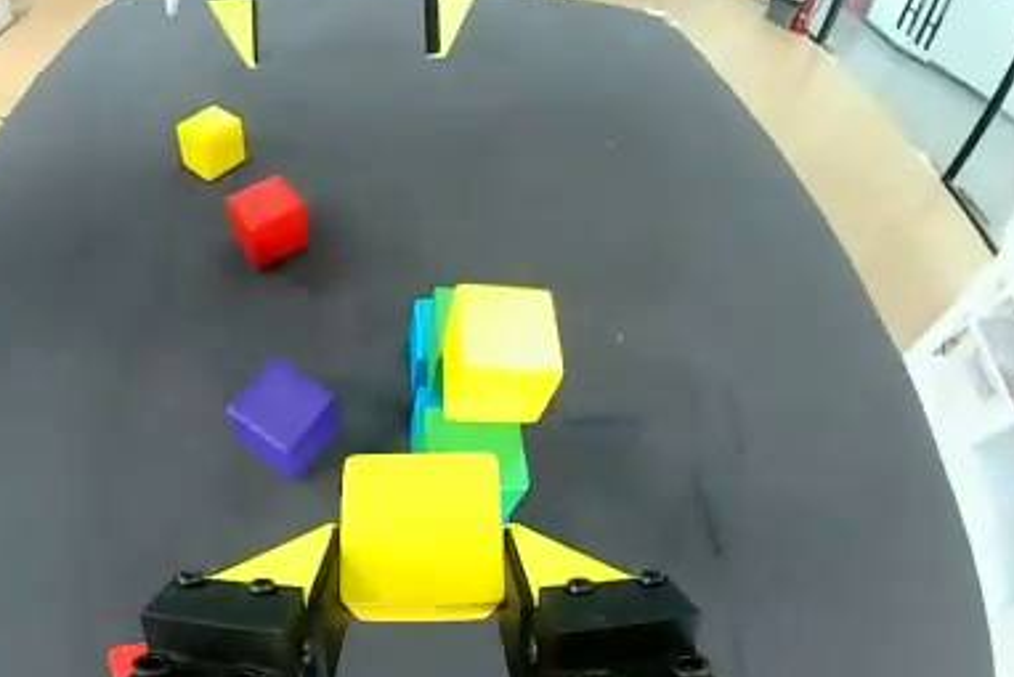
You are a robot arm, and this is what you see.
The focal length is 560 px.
Q1. Would a robot that believes the green cube seen at (x=510, y=442) is further left than the purple cube seen at (x=285, y=420) in this view be mistaken?
A1. yes

Q2. To push the purple cube seen at (x=285, y=420) toward the yellow cube seen at (x=505, y=367), which side of the purple cube seen at (x=285, y=420) does my hand go on, left or right, from the camera's view?
A2. left

Q3. Where should a text box go to avoid covering the red cube seen at (x=269, y=213), left or right?
A3. right

Q4. Is the red cube seen at (x=269, y=213) closer to the left or right edge of the photo?
A4. left

